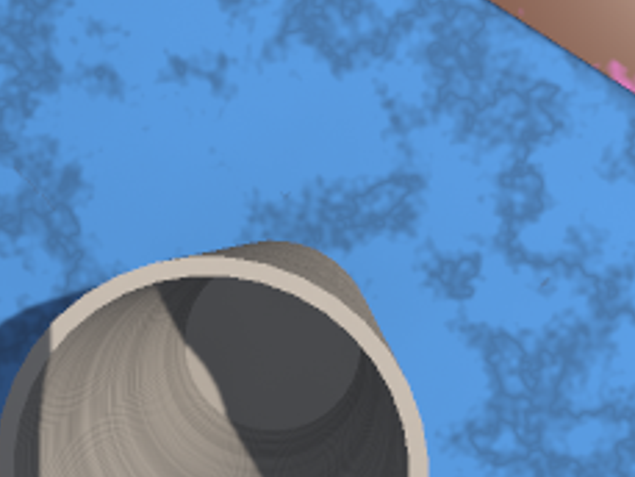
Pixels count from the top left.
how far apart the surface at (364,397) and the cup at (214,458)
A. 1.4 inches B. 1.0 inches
A
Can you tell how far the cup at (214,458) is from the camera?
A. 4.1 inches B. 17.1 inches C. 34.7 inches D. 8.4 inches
D
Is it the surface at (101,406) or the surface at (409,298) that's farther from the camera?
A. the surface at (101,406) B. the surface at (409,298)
B
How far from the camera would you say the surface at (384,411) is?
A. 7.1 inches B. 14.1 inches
A
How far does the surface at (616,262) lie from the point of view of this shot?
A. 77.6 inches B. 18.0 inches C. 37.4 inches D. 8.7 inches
D
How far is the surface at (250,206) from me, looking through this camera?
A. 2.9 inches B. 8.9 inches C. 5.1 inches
B
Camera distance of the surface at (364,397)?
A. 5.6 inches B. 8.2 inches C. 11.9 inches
B
